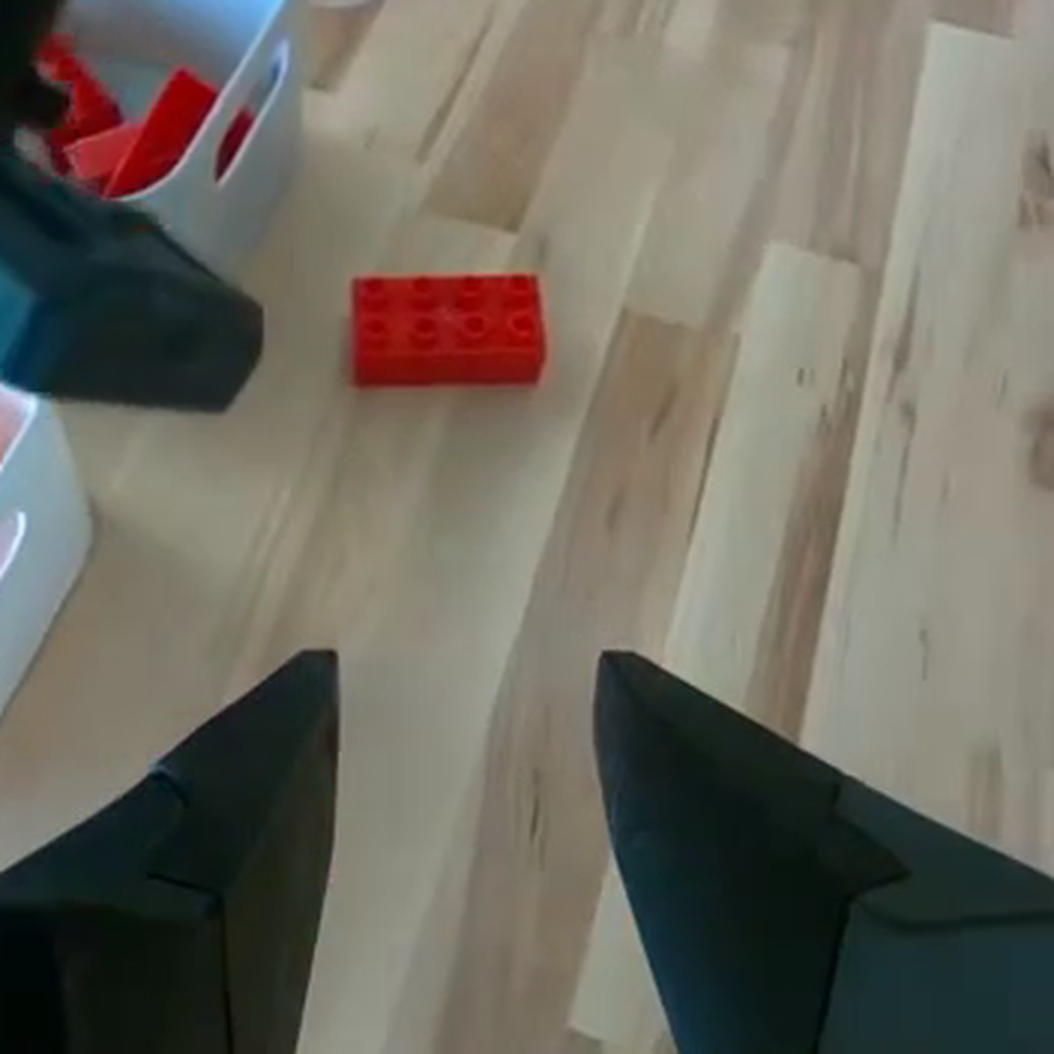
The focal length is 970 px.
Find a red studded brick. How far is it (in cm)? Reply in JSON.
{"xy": [447, 330], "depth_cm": 31.7}
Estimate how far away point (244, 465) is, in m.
0.317
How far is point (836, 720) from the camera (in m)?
0.283
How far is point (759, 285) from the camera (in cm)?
34.7
